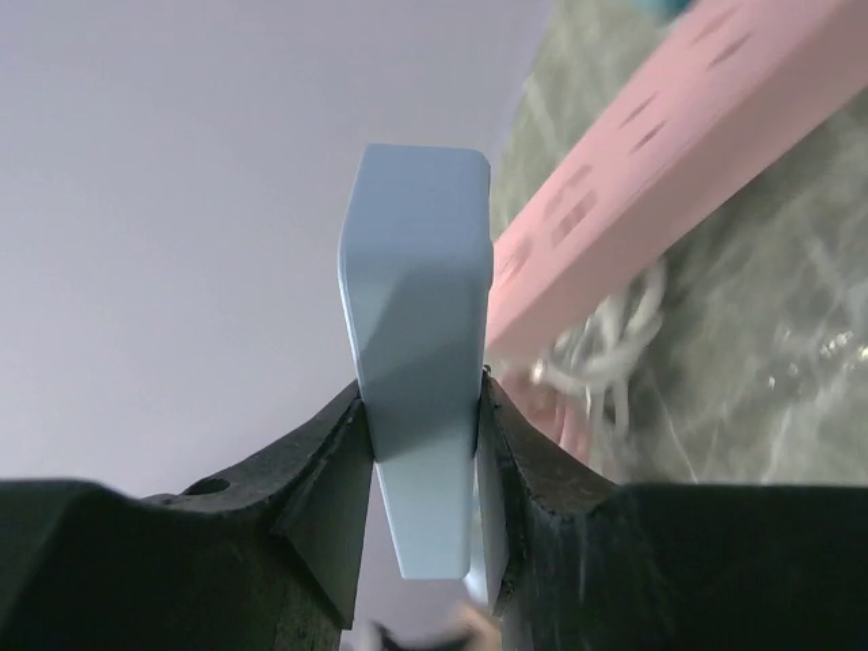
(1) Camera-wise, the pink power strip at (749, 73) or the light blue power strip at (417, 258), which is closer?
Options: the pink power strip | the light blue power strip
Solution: the light blue power strip
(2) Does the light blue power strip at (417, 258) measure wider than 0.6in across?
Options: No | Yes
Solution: Yes
